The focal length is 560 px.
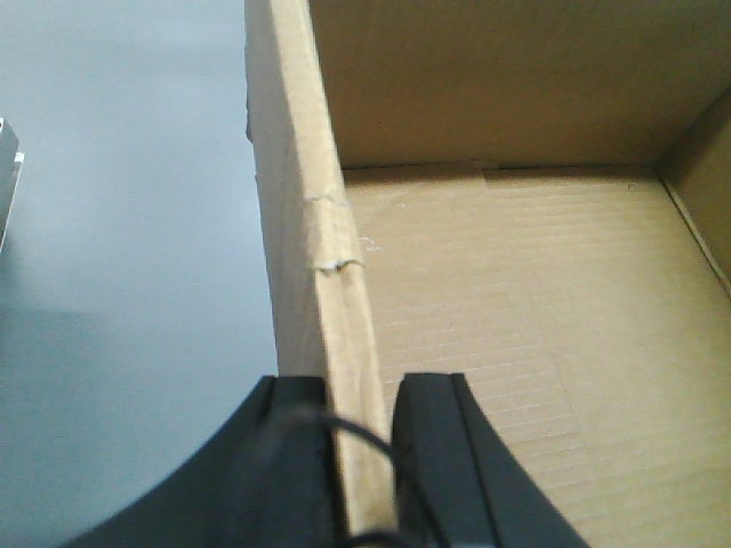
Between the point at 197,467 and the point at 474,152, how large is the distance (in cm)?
33.0

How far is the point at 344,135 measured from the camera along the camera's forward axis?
34.0 cm

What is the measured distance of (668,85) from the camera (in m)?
0.365

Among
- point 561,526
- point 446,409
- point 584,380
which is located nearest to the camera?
point 561,526

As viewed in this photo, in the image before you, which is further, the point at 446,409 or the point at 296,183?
the point at 296,183

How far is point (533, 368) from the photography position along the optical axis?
322 mm

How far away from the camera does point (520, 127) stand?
35.9cm

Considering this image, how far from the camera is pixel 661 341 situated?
1.121ft

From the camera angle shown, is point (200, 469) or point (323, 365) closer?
point (200, 469)

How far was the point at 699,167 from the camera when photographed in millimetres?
411

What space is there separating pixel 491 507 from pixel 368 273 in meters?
0.283

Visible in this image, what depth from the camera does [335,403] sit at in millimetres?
92

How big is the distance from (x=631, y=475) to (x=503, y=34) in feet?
0.799

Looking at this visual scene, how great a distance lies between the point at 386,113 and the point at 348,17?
0.070 m

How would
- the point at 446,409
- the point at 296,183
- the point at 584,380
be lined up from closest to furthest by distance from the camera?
the point at 446,409 → the point at 296,183 → the point at 584,380

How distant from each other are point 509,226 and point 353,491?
0.299 meters

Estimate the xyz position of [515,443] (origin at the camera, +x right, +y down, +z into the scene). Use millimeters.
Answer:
(89, 107, 309)

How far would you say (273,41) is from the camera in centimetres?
12.6

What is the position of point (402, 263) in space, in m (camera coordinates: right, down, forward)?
(0.031, 0.010, 0.350)

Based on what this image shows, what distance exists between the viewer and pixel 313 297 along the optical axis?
0.345 feet

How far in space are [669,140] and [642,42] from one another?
0.353 ft

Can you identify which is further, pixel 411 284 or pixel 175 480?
pixel 411 284

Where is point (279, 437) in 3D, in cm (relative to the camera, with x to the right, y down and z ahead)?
(-1.1, 2.9, 8.6)
